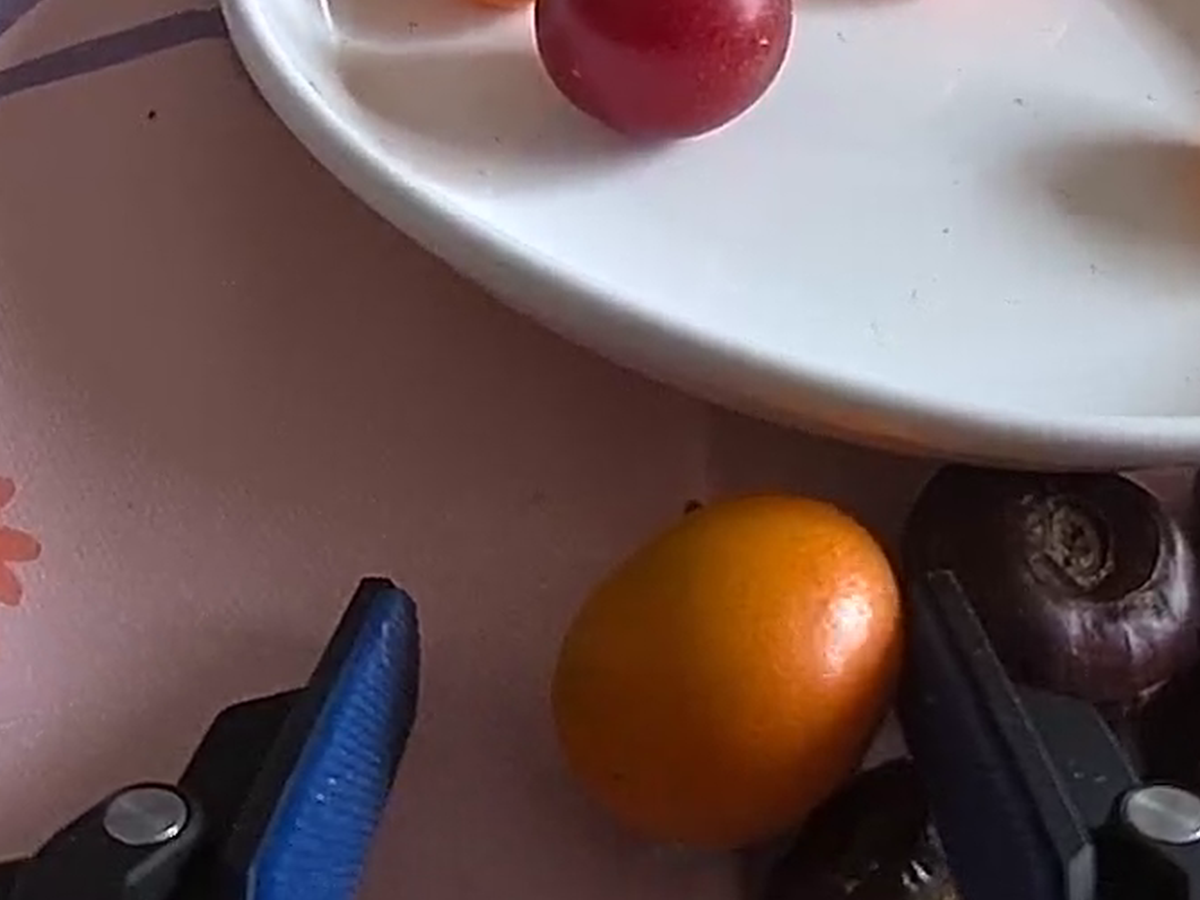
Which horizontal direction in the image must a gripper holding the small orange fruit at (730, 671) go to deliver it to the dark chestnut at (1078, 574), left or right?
right
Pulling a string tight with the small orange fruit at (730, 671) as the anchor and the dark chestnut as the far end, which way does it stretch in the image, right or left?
right
